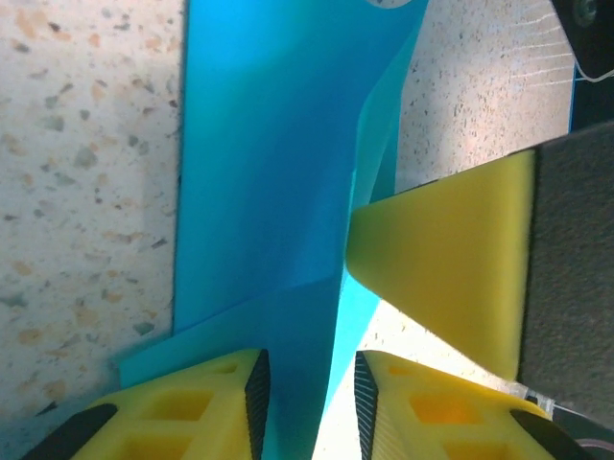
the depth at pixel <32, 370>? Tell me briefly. 6.3 centimetres from the camera.
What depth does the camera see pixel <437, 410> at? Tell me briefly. The depth is 7.0 centimetres.
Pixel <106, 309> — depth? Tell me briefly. 7.1 centimetres, roughly.
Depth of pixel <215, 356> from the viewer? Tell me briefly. That's 8.6 centimetres.
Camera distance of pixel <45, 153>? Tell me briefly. Its depth is about 6.1 centimetres.
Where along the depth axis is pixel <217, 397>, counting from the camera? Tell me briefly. Depth: 6.7 centimetres.
